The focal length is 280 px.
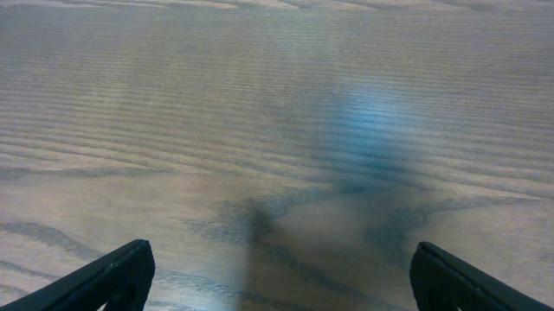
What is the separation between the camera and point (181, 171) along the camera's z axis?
0.209 meters

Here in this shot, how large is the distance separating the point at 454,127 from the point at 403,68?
6.4cm

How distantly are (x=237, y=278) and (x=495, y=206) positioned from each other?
0.172 m

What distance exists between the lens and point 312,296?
166 millimetres

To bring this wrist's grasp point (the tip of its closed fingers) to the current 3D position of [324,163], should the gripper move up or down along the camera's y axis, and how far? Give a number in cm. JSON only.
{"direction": "up", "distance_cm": 2.8}

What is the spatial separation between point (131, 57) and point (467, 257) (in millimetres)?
313

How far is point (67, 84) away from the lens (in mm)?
256

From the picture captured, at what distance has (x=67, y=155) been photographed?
0.223 meters

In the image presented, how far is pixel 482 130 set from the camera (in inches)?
8.04

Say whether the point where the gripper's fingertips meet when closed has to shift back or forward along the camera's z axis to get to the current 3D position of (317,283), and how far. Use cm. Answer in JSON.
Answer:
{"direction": "forward", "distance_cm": 7.4}

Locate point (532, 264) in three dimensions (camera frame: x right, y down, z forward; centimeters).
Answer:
(15.0, 6.4, 16.5)

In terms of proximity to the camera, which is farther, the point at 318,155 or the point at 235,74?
the point at 235,74

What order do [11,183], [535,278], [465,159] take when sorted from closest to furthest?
[535,278] < [465,159] < [11,183]

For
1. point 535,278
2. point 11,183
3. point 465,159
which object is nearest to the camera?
point 535,278

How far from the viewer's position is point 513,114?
0.207m

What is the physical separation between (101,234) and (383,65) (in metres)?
0.252

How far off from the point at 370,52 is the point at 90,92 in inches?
9.89

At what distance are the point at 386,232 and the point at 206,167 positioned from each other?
0.434 feet

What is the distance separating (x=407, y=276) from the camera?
0.167 metres

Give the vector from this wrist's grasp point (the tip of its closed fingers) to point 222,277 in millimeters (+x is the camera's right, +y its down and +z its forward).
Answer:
(-35, 43, 80)

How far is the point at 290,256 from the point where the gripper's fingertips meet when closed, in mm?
87

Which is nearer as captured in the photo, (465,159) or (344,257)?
(344,257)

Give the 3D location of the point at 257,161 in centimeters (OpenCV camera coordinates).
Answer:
(-1.6, 0.4, 20.7)

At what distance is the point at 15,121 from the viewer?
9.52 inches

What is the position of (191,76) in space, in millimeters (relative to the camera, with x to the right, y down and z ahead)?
(-77, -70, 248)

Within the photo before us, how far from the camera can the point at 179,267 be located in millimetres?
180
